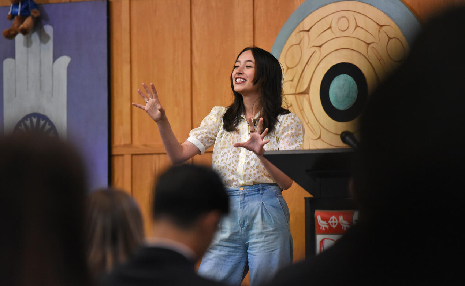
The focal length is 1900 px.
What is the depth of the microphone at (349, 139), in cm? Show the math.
Edge pixels: (340, 133), (358, 144)
Actual span parallel to the image plane ≈ 8.8 cm
Span in pixels = √((358 − 340)² + (144 − 133)²) = 21 px
Depth = focal length × actual span / span in pixels = 1900 × 8.8 / 21 = 796.2 cm
